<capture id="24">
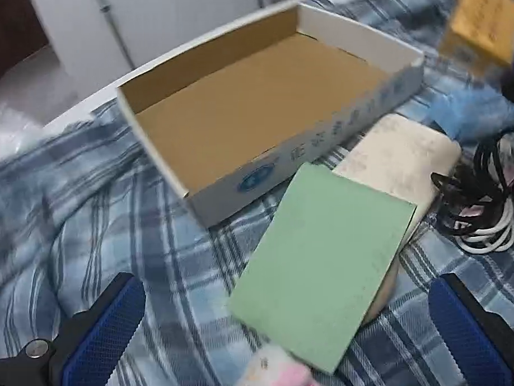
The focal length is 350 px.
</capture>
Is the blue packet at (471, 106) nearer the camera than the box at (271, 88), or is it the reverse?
the blue packet
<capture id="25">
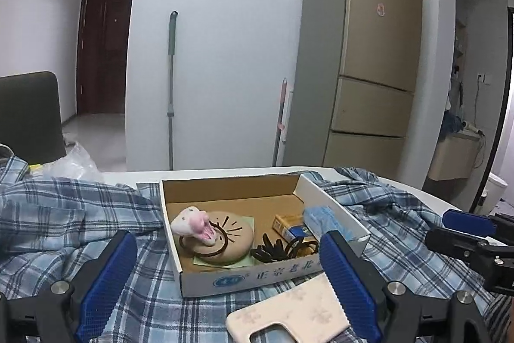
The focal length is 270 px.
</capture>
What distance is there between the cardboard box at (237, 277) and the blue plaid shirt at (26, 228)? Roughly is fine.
239 mm
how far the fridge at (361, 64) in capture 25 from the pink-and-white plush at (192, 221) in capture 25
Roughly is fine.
1081 mm
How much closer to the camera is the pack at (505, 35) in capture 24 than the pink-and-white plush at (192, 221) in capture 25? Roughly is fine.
143 mm
